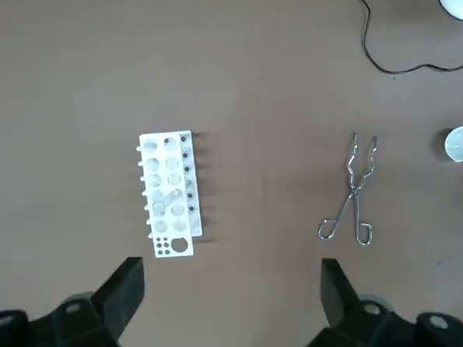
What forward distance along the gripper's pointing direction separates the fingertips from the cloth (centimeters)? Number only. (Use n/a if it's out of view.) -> n/a
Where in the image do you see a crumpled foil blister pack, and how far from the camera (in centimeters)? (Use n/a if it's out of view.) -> n/a
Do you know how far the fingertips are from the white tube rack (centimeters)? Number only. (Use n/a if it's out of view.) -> 39.6
